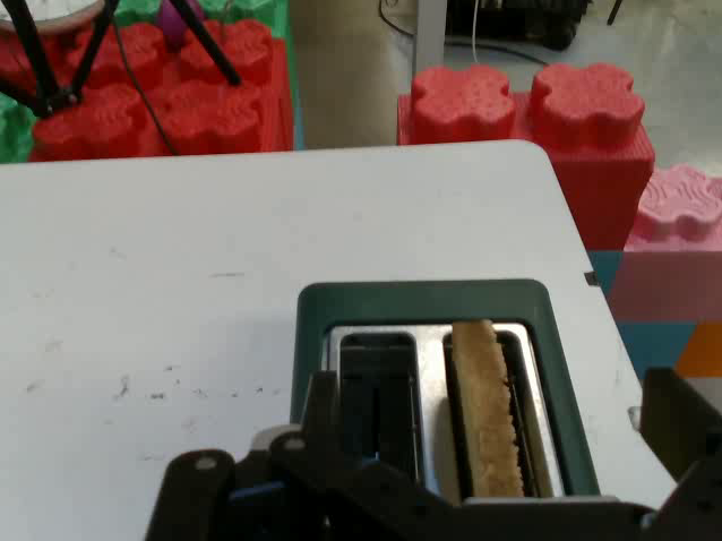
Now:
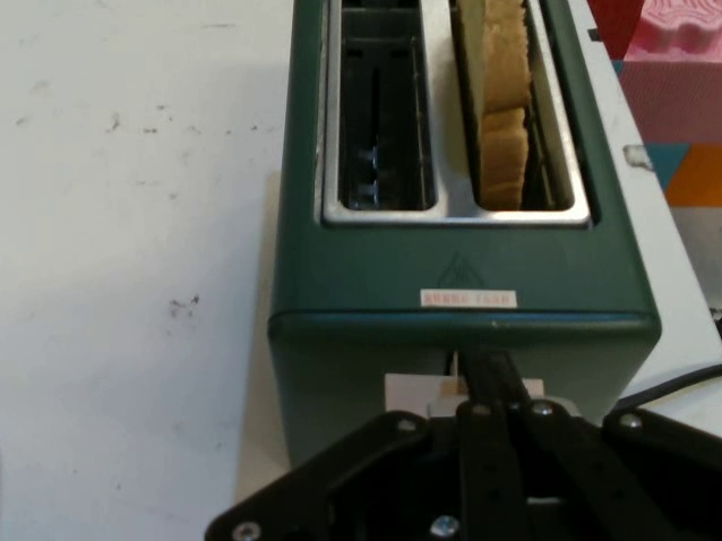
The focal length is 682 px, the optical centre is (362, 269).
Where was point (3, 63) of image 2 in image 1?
[18, 321]
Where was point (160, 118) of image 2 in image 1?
[167, 381]
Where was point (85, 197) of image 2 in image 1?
[89, 476]
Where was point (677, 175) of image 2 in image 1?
[688, 349]
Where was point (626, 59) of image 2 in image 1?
[626, 249]
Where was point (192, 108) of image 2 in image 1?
[200, 367]
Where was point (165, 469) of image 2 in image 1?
out of view
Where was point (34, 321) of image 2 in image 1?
out of view
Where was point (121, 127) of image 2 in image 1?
[129, 392]
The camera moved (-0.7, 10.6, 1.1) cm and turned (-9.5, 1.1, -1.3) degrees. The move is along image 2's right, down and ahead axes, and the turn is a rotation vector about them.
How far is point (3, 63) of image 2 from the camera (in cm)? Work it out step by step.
Match in image 1: (18, 321)
Lens distortion: small
Without the rotation = (18, 321) rotated by (9.5, -1.1, 1.3) degrees = (1, 200)
Parallax in y = 200 − 63 = 137 px
Pixels from centre = 200 − 269 = -69 px
Depth = (focal length × move down − pixels from centre × move ahead) ÷ parallax = (682 × 10.6 − (-69) × 1.1) ÷ 137 = (7229.2 − (-75.9)) ÷ 137 = 7305.1 ÷ 137 = 53.3 cm
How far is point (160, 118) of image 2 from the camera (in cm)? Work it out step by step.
Match in image 1: (167, 381)
Lens distortion: small
Without the rotation = (167, 381) rotated by (9.5, -1.1, 1.3) degrees = (154, 263)
Parallax in y = 263 − 118 = 145 px
Pixels from centre = 263 − 269 = -6 px
Depth = (focal length × move down − pixels from centre × move ahead) ÷ parallax = (682 × 10.6 − (-6) × 1.1) ÷ 145 = (7229.2 − (-6.6)) ÷ 145 = 7235.8 ÷ 145 = 49.9 cm
